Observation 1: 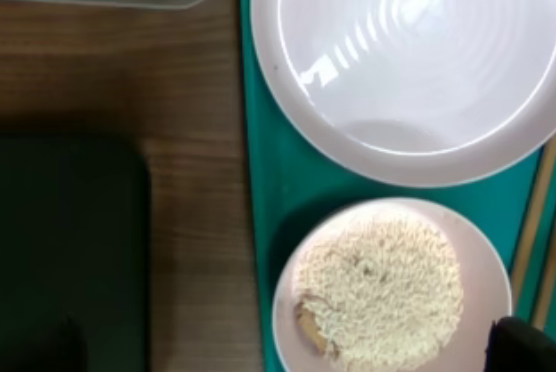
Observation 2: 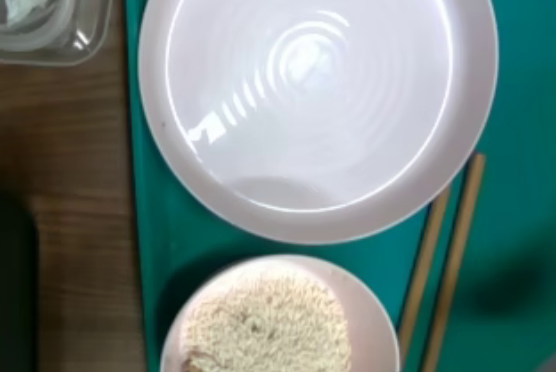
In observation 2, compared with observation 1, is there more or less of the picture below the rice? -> less
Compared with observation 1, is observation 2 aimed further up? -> yes
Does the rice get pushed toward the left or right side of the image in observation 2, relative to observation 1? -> left
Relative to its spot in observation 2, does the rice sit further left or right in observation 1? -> right
